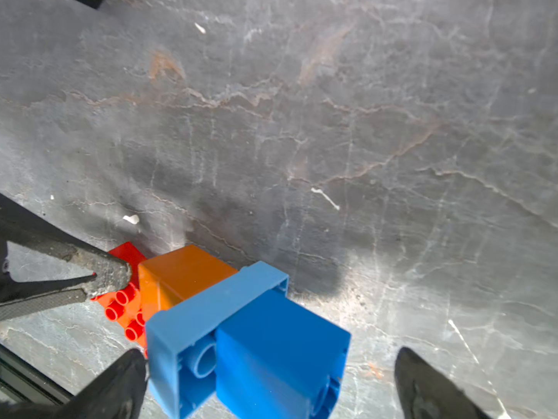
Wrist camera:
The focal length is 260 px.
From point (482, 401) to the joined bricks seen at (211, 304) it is 13.8 cm.
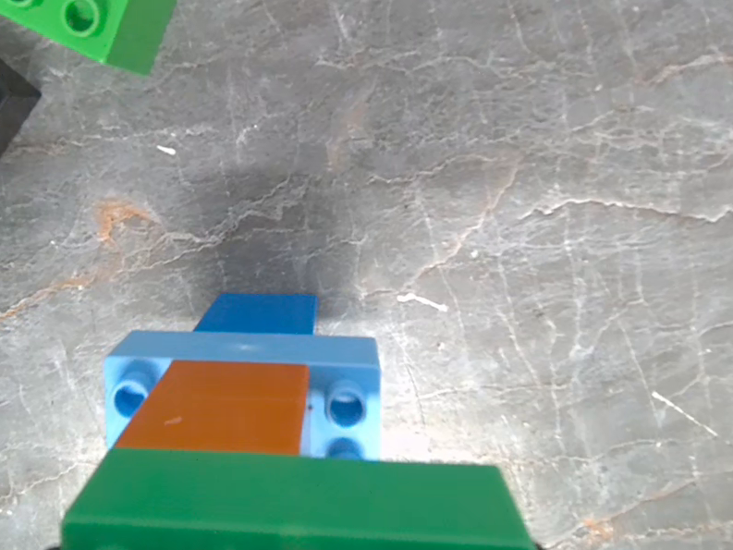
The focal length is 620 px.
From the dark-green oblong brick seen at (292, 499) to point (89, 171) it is 13.6 cm.
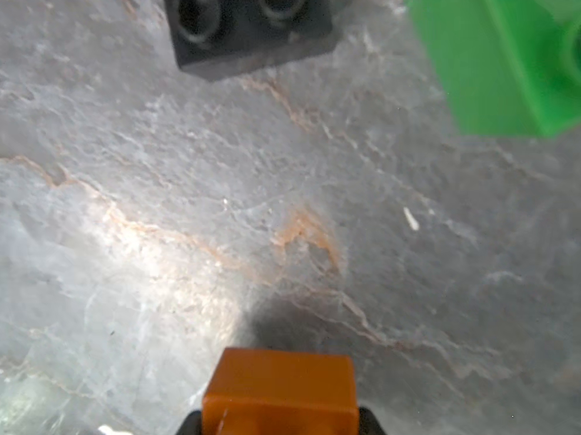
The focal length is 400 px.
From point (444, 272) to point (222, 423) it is 6.1 cm.
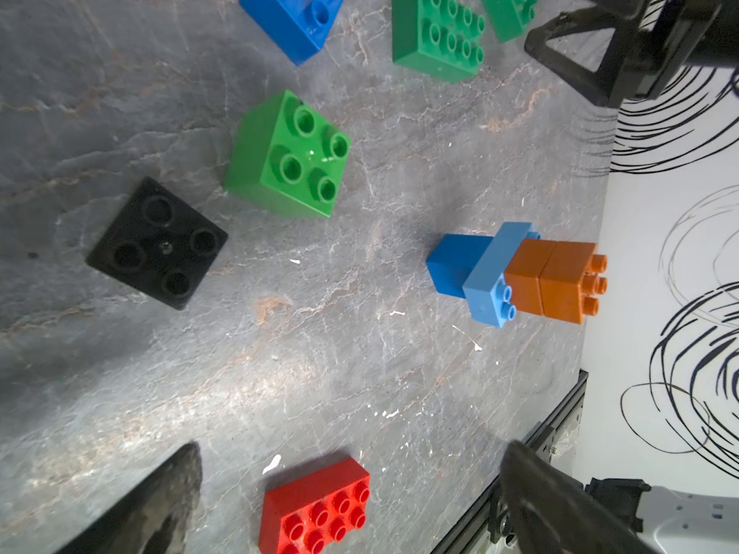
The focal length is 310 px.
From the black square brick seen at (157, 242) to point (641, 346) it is 76.4 cm.
